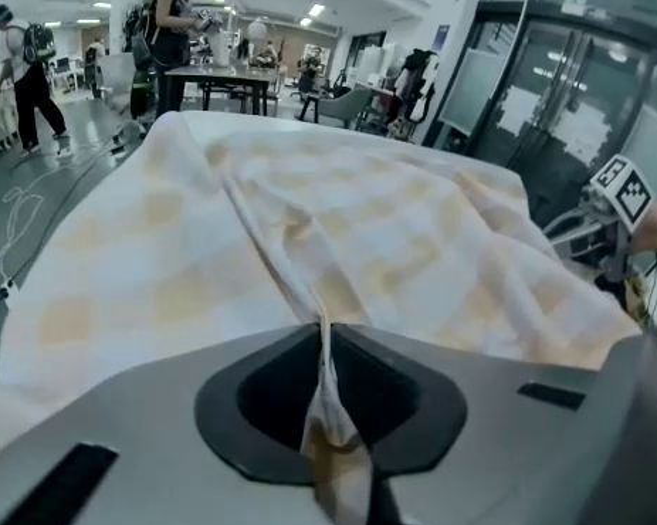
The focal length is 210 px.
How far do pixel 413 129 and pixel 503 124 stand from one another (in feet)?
5.021

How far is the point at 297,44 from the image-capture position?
13.645ft

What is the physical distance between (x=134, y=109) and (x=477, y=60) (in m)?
4.602

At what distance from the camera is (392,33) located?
122.21 inches

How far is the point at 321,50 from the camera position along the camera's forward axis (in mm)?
4308

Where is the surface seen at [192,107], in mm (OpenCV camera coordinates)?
(-2108, -2289, 2362)

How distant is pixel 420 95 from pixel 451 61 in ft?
3.089

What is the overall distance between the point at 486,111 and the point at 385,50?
2.655 meters

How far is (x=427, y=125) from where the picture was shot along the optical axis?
10.195 ft

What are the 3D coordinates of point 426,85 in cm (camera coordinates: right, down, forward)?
(153.6, -259.6, 239.1)

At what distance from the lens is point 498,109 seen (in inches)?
77.86

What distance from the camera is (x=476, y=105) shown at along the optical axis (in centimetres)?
228.6

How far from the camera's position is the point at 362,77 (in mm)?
3793

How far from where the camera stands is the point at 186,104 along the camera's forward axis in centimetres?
240.6
